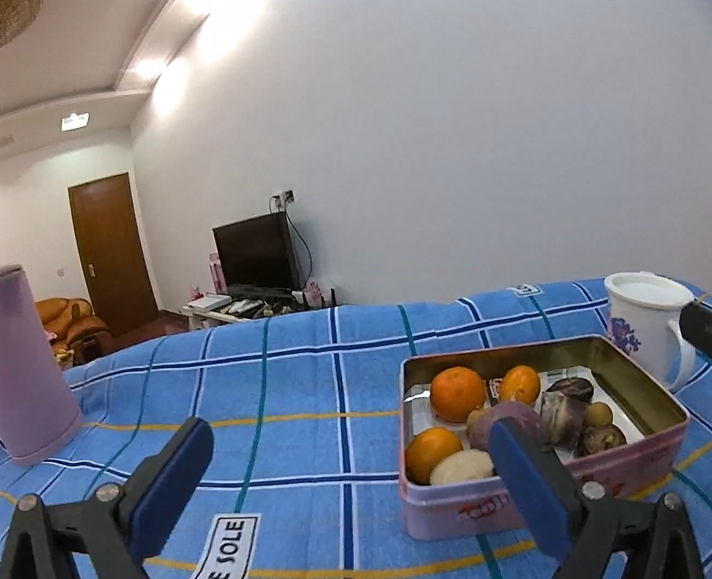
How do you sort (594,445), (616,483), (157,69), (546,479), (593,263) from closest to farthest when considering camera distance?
(546,479), (616,483), (594,445), (593,263), (157,69)

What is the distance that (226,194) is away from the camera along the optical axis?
2.249m

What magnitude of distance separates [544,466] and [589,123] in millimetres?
1231

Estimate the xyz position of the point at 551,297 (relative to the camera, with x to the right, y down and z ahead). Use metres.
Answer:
(0.229, 0.004, 0.343)

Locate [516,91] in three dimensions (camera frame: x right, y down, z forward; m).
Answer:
(0.576, -0.733, 0.957)

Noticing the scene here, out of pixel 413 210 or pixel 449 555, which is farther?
pixel 413 210

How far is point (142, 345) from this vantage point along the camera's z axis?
0.388m

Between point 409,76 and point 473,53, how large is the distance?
301 mm

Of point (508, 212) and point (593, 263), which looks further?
point (508, 212)

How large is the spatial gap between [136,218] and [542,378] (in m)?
4.774

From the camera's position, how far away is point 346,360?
335 mm

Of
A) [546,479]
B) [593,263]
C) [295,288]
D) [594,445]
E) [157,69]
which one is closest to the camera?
[546,479]

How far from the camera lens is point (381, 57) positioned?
4.045 feet

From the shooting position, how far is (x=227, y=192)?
2234 mm

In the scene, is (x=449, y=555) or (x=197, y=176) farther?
(x=197, y=176)

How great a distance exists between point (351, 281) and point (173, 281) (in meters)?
2.646

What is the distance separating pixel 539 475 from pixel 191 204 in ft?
10.172

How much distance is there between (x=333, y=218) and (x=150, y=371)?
1.417 meters

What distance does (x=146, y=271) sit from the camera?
12.719ft

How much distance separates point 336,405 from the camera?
0.987 ft

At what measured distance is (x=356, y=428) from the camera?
26.6 centimetres

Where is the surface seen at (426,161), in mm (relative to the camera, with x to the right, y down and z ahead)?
(287, -530, 1282)

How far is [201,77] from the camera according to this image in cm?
210.6
